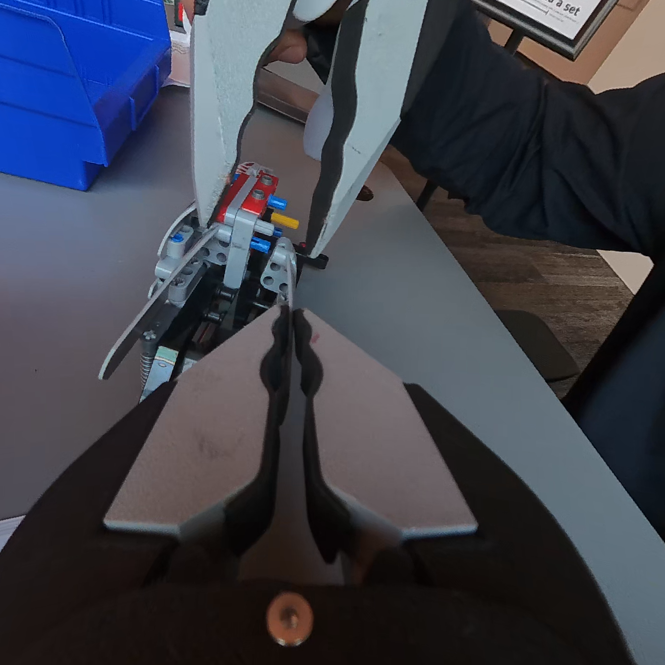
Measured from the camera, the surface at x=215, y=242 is 15.7 cm away.
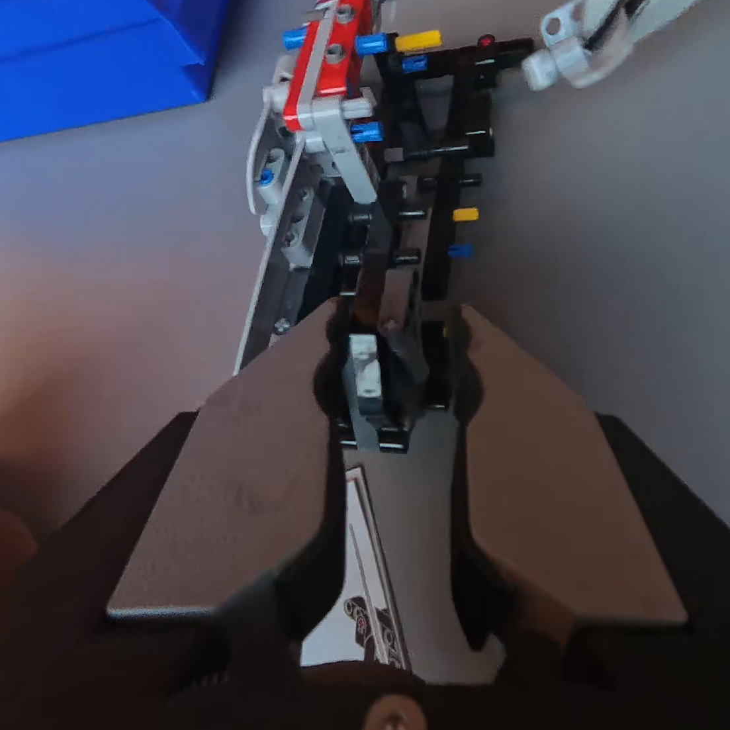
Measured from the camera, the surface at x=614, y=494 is 7.7 cm away.
